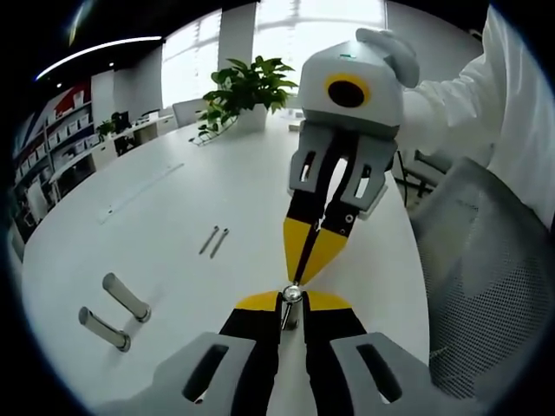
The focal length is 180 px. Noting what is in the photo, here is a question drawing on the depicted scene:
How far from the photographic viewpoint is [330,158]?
0.458 ft

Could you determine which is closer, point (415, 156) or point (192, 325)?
point (192, 325)

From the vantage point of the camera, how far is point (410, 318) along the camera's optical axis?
146 mm

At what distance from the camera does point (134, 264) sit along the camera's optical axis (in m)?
0.182

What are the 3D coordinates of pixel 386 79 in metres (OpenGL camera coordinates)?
(0.055, 0.075, -0.073)

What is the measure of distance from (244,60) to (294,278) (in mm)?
2946

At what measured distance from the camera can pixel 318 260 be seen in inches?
4.89

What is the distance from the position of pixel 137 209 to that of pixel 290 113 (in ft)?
4.322

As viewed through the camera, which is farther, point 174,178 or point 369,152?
point 174,178

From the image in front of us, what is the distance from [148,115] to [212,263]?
3.899 metres

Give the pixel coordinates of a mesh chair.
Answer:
[486,286]

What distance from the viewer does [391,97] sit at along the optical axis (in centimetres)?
8.2

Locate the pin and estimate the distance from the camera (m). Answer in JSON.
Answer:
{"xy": [292, 299], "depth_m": 0.114}

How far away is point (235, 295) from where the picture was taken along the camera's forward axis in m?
0.173

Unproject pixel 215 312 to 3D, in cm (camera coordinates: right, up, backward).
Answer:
(-7.4, -10.2, -15.5)

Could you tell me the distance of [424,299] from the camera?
16.2cm

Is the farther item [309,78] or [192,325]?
[192,325]

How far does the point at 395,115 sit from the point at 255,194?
273 millimetres

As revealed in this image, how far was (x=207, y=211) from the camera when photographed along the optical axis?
0.287 meters
